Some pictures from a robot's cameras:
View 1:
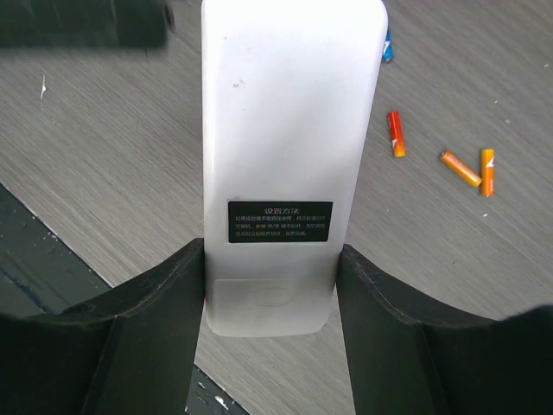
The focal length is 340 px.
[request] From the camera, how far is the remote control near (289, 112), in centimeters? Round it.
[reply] 10
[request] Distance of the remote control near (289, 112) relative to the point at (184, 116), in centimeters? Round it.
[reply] 25
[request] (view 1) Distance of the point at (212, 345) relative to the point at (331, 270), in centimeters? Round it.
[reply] 24
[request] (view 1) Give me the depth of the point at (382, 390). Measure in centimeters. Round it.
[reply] 8
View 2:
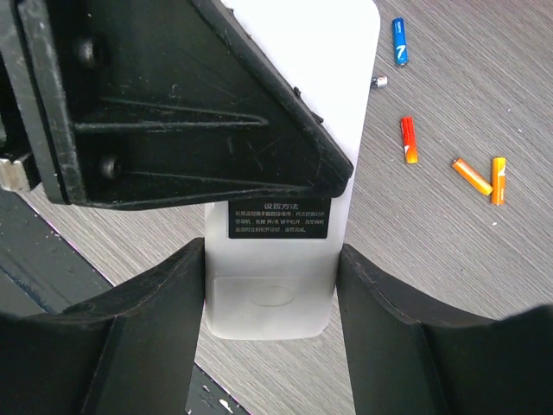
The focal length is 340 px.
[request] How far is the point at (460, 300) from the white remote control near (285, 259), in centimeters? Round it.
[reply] 26
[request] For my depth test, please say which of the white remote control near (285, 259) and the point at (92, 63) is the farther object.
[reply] white remote control near (285, 259)
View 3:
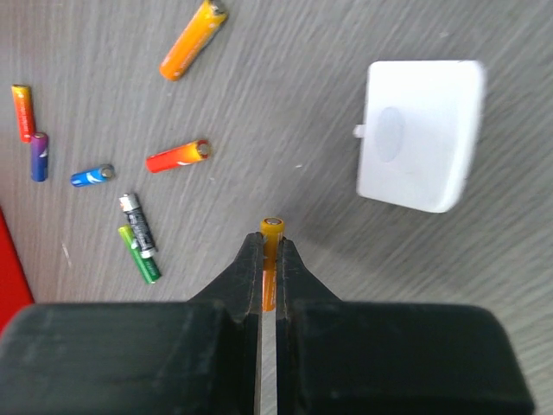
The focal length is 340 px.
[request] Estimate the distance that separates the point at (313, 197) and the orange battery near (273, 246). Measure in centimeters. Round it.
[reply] 3
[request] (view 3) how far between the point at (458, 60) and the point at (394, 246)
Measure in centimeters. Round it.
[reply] 7
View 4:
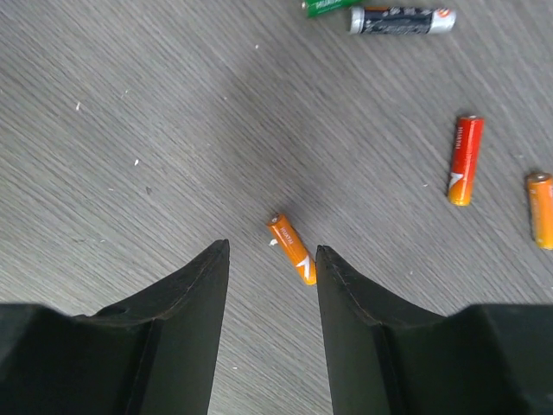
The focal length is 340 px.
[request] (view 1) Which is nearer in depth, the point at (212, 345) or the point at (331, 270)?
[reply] point at (331, 270)
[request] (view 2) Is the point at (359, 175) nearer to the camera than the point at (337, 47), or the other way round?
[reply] point at (337, 47)
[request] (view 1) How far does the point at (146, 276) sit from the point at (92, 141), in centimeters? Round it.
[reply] 28
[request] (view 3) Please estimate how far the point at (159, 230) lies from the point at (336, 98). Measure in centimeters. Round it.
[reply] 14
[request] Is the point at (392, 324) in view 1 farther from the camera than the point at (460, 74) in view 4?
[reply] no
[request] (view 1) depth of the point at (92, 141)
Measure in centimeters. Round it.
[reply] 33
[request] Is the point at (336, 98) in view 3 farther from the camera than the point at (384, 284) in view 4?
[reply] no
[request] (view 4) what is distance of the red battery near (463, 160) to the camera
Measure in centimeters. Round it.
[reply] 16
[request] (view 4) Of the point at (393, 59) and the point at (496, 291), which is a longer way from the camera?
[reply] point at (496, 291)
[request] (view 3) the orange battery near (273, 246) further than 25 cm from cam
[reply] no
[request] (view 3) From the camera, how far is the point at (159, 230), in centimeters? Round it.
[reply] 22
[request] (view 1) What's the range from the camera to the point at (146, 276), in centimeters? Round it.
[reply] 10
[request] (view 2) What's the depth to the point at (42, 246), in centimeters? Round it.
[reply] 32
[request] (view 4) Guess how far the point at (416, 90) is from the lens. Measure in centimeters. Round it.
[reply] 15
